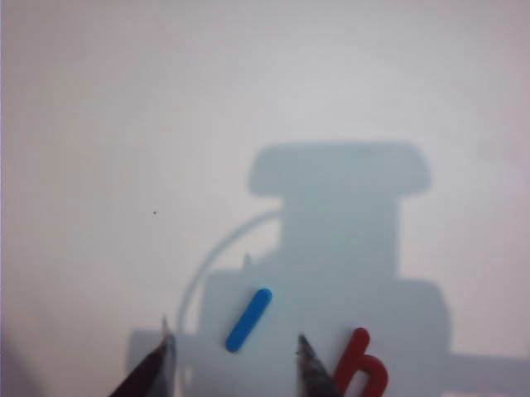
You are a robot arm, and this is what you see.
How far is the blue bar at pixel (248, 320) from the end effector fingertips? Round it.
Approx. 8 cm.
